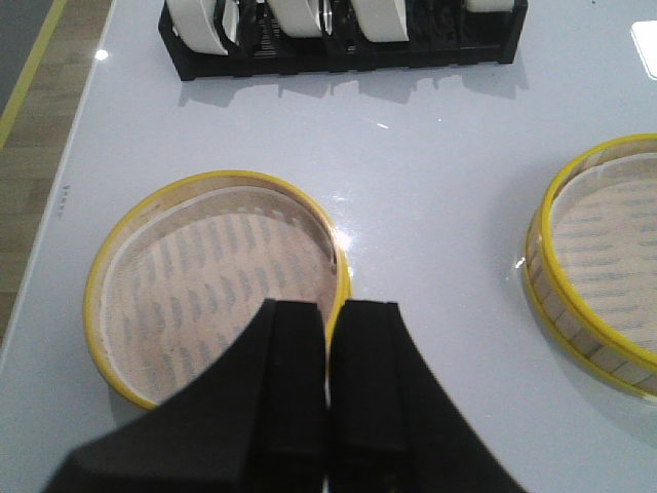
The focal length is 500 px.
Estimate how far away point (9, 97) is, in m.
1.776
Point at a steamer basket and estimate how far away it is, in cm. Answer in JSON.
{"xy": [220, 241], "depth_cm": 48.3}
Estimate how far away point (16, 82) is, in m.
1.813
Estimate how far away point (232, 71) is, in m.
0.617
